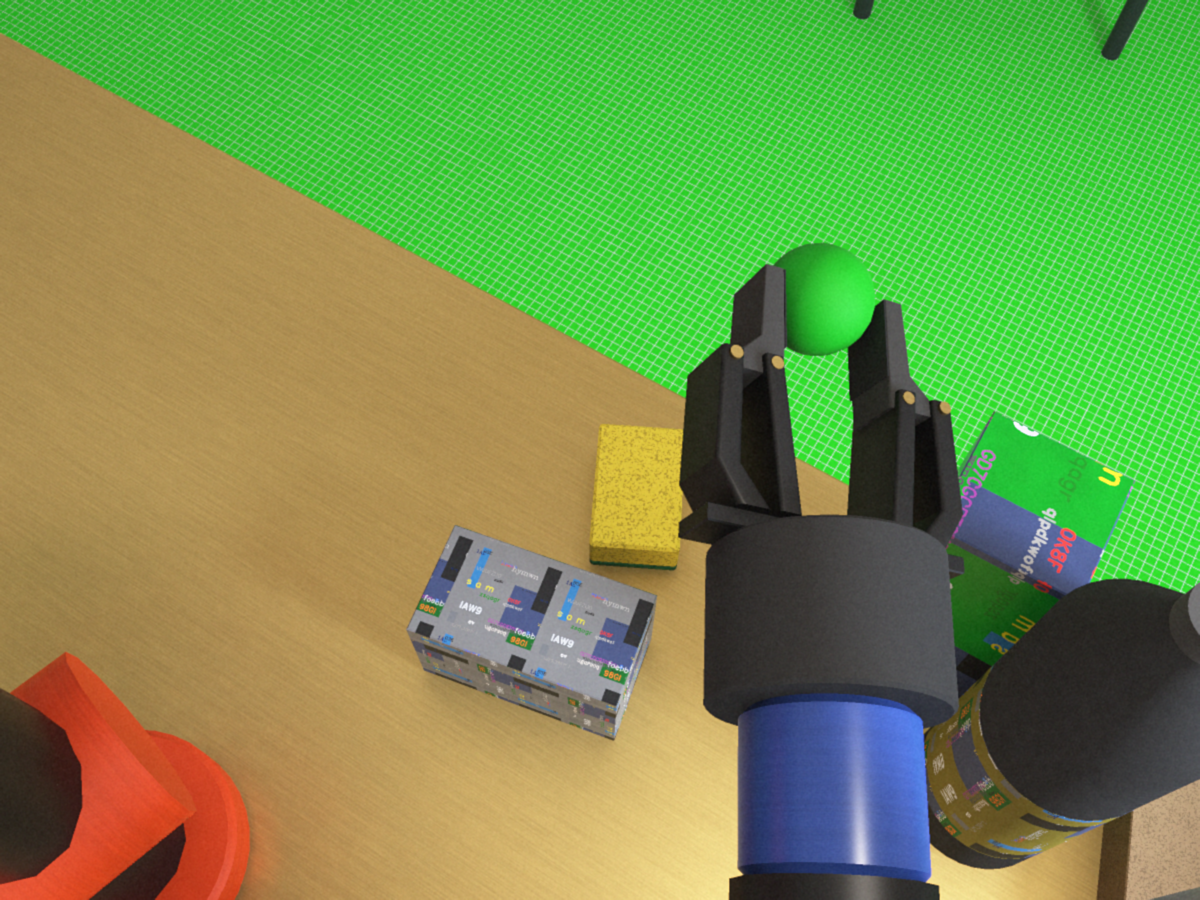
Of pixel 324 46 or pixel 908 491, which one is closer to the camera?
pixel 908 491

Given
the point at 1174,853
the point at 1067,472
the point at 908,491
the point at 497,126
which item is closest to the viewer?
the point at 908,491

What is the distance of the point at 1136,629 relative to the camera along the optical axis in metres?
0.454

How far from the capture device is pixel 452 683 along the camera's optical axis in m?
0.727

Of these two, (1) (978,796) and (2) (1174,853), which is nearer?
(1) (978,796)

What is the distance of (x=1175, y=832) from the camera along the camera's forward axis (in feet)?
2.128

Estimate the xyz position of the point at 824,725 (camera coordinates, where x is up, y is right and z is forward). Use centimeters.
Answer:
(-7.7, 6.3, 33.2)

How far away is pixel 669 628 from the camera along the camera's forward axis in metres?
0.744

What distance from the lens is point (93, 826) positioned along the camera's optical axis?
0.521m

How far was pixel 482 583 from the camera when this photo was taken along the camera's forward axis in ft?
2.205

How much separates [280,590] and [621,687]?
9.59 inches

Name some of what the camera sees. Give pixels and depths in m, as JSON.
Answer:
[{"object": "ball", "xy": [825, 298], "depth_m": 0.401}, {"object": "sponge", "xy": [636, 497], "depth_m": 0.747}]

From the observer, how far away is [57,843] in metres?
0.505

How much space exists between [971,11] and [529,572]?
152.6cm

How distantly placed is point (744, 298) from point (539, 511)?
39.1 centimetres

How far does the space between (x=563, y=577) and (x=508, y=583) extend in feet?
0.103

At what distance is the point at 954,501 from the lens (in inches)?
15.50

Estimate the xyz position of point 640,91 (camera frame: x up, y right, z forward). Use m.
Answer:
(0.534, 0.060, 1.771)
